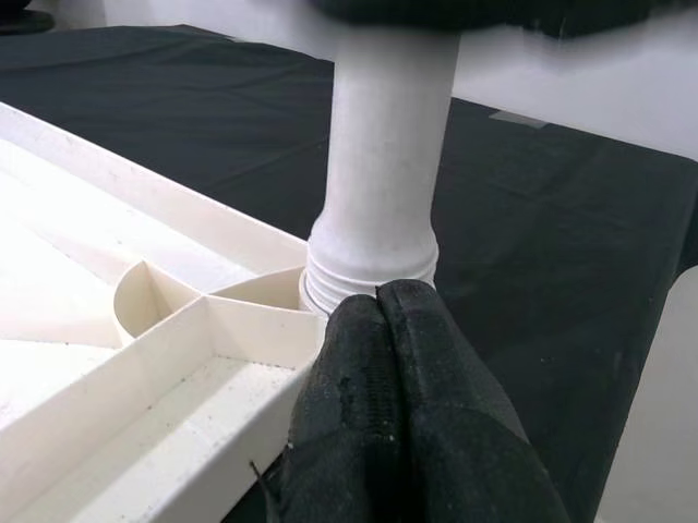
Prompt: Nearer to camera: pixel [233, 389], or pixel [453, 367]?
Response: pixel [453, 367]

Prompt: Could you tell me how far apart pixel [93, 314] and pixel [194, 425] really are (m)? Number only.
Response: 0.066

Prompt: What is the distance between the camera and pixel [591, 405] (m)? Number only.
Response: 0.185

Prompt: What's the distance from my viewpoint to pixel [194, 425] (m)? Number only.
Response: 0.153

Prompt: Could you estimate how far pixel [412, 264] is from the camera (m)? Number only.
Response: 0.155

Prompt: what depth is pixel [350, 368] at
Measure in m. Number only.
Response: 0.067

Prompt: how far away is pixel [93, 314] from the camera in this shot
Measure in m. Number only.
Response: 0.177

